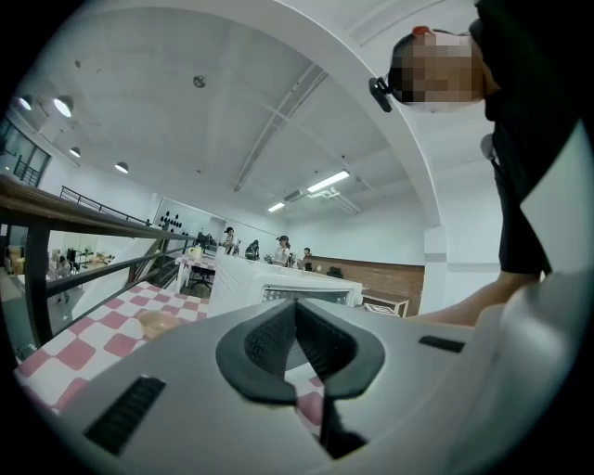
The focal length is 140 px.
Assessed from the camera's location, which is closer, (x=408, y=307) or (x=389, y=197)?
(x=408, y=307)

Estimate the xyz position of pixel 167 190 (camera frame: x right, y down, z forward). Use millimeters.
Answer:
(-4570, -1539, 3968)

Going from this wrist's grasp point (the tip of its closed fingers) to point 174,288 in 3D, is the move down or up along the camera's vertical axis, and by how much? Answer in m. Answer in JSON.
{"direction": "down", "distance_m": 0.865}

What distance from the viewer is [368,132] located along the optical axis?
1.89m

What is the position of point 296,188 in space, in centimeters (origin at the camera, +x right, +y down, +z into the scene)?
(10.9, -138.3, 426.8)

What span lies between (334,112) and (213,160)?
3.61 m

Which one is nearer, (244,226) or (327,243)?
(327,243)

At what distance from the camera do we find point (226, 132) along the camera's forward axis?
256.5 centimetres

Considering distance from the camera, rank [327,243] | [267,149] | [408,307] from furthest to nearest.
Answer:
[327,243] → [267,149] → [408,307]

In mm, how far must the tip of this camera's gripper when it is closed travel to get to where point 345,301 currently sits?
373

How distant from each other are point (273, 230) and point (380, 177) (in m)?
4.29

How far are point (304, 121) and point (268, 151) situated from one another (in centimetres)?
120.4

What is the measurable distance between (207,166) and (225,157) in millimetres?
1106

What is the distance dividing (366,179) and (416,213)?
134.2 cm

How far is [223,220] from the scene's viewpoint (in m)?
5.04

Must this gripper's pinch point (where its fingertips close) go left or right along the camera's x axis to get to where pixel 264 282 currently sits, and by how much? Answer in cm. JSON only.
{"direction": "left", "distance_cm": 5.3}

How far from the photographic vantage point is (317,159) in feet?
9.46

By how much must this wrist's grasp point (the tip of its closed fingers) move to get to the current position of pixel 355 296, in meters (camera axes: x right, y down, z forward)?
(0.198, 0.156, 0.303)

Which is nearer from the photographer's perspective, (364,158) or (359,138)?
(359,138)

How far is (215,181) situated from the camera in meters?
4.87

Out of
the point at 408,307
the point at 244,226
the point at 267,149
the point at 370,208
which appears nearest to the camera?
the point at 408,307

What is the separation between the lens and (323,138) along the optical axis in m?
2.34

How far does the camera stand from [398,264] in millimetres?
2459

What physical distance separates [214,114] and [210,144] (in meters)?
1.08

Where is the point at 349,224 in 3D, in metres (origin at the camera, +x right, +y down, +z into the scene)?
(1.579, -0.246, 3.754)

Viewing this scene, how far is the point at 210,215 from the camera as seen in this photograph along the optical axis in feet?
16.31

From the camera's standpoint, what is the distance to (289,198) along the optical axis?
382.3 centimetres
